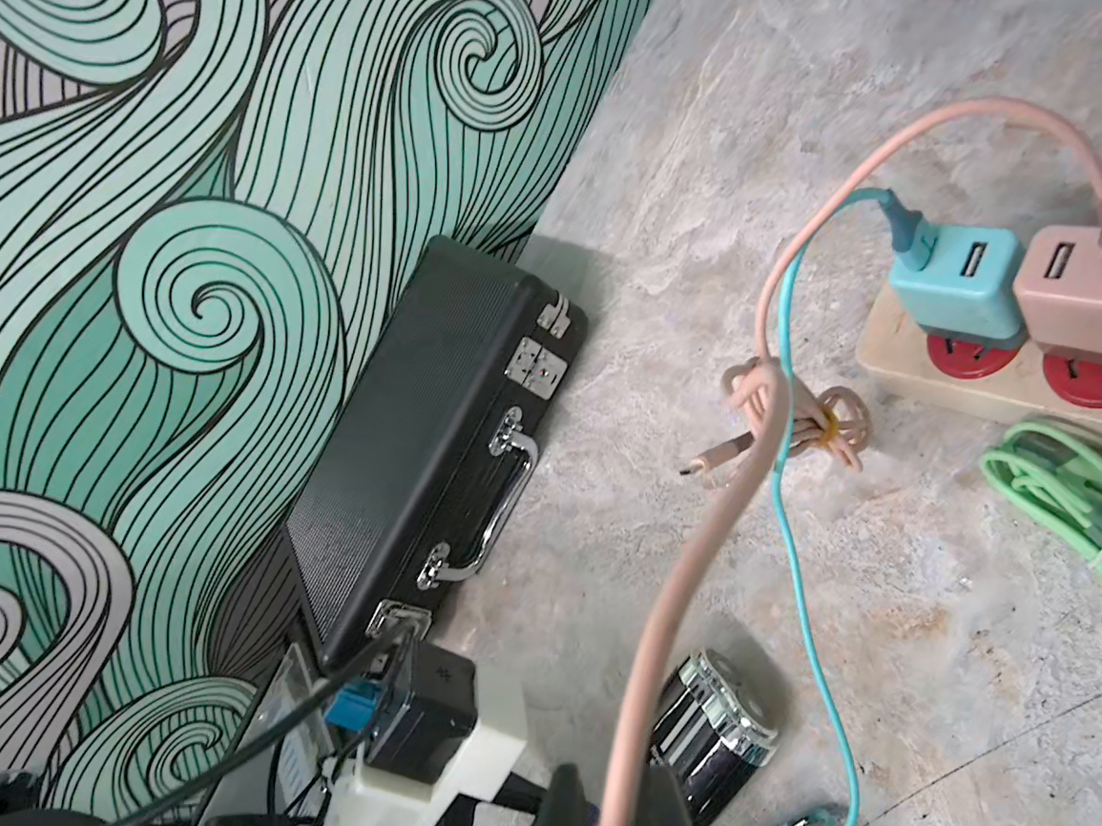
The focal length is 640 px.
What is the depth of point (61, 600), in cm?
52.0
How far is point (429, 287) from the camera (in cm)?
53.1
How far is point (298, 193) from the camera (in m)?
0.521
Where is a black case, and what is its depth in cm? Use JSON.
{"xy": [426, 462], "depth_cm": 44.0}
